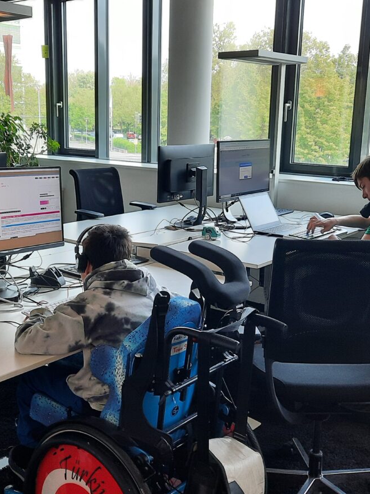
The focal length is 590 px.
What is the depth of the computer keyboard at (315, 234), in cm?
339.1
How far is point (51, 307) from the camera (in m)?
2.143
